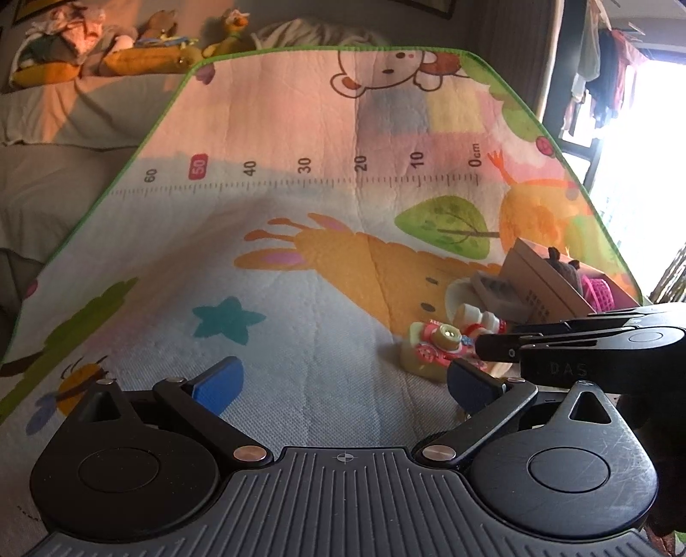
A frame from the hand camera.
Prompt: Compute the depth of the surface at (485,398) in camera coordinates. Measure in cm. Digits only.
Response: 9.4

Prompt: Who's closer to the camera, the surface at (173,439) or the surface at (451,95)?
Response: surface at (173,439)

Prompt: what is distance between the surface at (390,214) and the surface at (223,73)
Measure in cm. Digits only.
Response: 43.4

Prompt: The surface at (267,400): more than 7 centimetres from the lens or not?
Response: yes

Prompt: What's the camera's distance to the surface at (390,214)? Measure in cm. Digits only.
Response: 49.1

